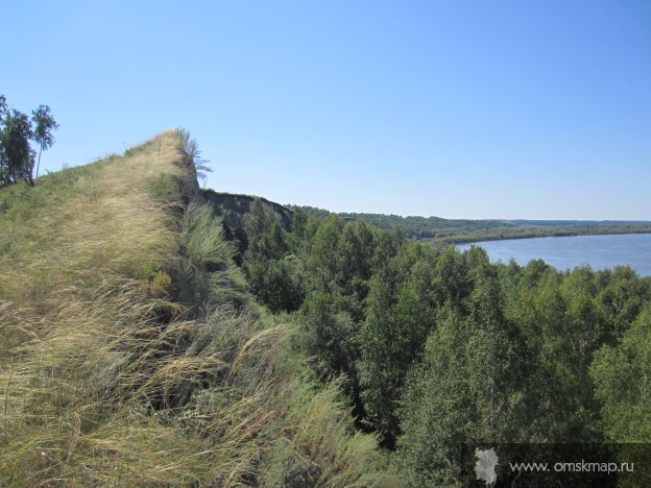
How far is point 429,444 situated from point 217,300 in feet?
31.0

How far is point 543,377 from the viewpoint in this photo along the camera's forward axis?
14.7 metres

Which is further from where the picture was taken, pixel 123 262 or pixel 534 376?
pixel 534 376

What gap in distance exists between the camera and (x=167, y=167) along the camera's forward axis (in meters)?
9.83

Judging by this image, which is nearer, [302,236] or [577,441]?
[577,441]

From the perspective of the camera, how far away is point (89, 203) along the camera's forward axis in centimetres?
611

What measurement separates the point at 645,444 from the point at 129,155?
61.2 ft

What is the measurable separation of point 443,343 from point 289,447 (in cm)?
1291

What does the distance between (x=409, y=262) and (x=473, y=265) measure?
18.1 ft

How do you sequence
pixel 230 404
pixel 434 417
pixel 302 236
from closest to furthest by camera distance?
1. pixel 230 404
2. pixel 434 417
3. pixel 302 236

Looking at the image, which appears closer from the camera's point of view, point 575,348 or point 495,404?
point 495,404

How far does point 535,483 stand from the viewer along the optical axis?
11.5 m

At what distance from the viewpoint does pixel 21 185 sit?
12266 mm

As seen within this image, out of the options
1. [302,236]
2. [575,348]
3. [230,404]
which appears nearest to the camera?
[230,404]

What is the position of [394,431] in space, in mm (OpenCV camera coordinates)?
(3149, 8501, 17094)

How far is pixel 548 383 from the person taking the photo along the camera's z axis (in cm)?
1463

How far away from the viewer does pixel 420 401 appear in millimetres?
14305

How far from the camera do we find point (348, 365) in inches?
797

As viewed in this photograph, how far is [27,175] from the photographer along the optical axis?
21.2 metres

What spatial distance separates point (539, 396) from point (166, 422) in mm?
15304

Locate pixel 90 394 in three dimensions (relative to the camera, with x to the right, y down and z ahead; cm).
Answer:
(-149, 95, 238)

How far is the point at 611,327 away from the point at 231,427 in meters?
27.3

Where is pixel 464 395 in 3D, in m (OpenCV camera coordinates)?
(4.72, 5.15, 12.77)
